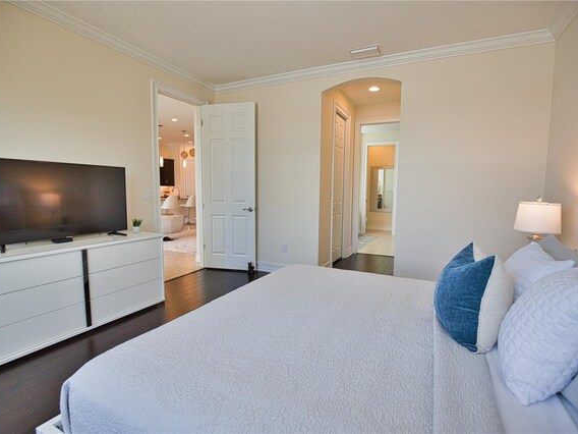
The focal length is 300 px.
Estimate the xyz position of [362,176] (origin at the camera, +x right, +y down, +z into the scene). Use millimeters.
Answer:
(1930, -1056, 7963)

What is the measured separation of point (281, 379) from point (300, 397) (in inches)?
4.1

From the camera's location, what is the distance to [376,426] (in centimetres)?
78

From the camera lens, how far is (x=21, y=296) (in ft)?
6.78

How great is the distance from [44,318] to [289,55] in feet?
11.1

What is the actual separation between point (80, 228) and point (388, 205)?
7.77m

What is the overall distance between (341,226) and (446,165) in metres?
2.19

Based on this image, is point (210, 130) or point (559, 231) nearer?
point (559, 231)

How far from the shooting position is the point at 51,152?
257cm

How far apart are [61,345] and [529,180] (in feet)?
14.6

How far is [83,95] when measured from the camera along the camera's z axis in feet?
9.17

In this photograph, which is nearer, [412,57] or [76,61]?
[76,61]

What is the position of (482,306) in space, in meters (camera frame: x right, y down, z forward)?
(0.72, 0.33, 1.14)

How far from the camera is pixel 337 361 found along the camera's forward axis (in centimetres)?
110

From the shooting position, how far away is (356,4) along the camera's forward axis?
2487 mm

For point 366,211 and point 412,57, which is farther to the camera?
point 366,211

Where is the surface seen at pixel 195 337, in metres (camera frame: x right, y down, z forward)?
(-0.38, 0.49, 1.23)

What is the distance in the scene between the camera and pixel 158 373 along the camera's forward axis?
100 centimetres

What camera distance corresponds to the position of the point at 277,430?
2.56 feet

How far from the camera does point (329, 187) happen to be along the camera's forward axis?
453 cm

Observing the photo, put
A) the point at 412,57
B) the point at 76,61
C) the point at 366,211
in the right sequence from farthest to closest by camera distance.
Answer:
the point at 366,211, the point at 412,57, the point at 76,61

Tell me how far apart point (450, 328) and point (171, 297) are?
2.93 metres

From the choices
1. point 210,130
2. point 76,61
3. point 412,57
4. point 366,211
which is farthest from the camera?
point 366,211
